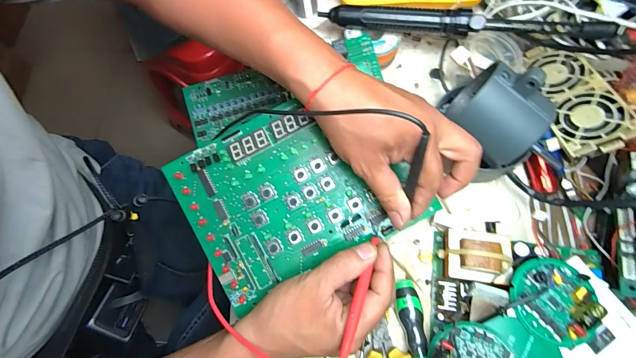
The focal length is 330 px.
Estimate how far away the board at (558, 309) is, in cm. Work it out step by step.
Endpoints: (513, 274), (596, 329)
Physical size ≈ 8.5 cm
Apparent size = √((596 - 513)² + (329 - 274)²) = 100 px
Distance from the camera = focal length × physical size / apparent size = 330 × 8.5 / 100 = 28.1 cm
